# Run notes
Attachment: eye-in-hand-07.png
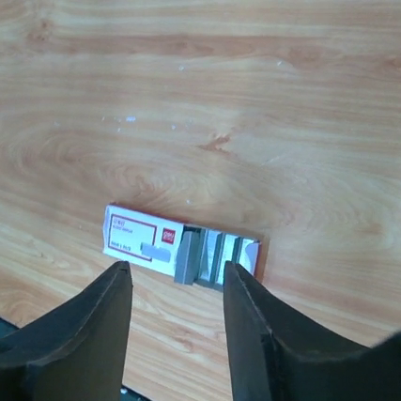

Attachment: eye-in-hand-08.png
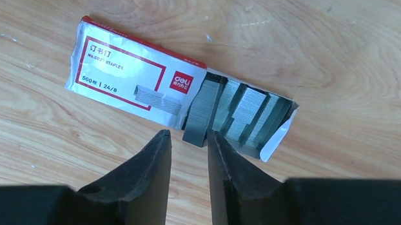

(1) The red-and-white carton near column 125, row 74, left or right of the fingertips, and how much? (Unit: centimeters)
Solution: 2.7 to the left
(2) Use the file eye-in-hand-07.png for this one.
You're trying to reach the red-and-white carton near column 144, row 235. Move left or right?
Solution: left
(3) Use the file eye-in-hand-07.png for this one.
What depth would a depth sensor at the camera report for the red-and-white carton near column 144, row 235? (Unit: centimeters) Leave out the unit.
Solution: 29.2
